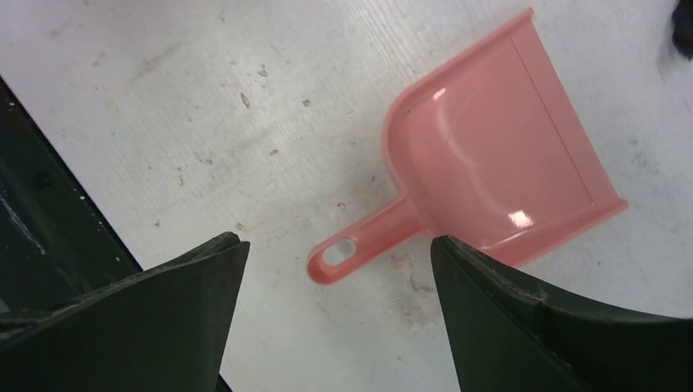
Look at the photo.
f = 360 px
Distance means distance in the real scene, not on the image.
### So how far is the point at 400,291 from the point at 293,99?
6.5 in

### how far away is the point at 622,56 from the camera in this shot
8.8 in

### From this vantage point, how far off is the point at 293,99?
9.9 in

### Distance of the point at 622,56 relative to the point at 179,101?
11.9 in

